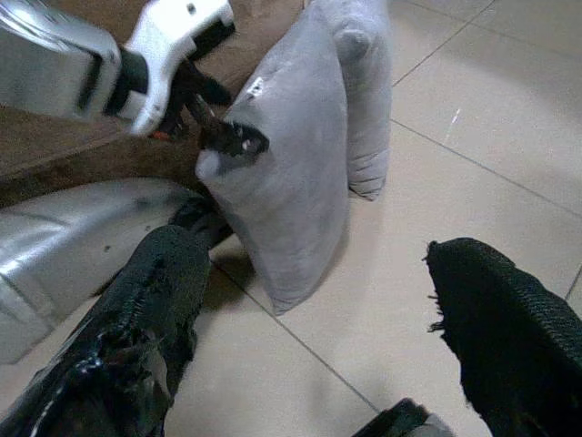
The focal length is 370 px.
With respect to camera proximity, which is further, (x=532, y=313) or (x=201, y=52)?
(x=201, y=52)

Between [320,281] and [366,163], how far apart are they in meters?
0.243

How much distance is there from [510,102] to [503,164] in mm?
221

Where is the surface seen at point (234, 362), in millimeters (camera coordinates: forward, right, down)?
(609, -91, 240)

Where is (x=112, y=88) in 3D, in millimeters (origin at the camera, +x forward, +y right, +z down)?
(234, -112, -81)

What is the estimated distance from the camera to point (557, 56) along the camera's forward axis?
1.040 metres

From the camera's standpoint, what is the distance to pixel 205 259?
0.327ft

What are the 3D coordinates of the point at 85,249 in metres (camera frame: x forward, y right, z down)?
(0.315, -0.173, 0.028)

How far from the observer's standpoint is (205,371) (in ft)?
1.975

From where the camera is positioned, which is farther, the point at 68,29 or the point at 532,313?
the point at 68,29

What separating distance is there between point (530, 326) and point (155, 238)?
77 millimetres

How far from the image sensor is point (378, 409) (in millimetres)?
562

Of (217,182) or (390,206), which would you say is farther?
(390,206)

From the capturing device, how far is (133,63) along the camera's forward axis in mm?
243

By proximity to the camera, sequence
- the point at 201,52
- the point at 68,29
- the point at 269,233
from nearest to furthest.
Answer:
the point at 68,29 < the point at 201,52 < the point at 269,233

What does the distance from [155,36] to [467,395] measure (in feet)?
0.847

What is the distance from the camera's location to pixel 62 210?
31.1 cm

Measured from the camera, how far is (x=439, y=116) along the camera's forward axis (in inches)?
36.15

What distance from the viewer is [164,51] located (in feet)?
0.797

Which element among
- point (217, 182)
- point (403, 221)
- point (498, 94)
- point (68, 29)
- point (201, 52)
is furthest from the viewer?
point (498, 94)

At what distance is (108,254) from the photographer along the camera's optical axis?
342 millimetres

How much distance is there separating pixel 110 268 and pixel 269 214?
17.0 cm

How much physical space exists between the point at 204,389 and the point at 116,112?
1.573ft
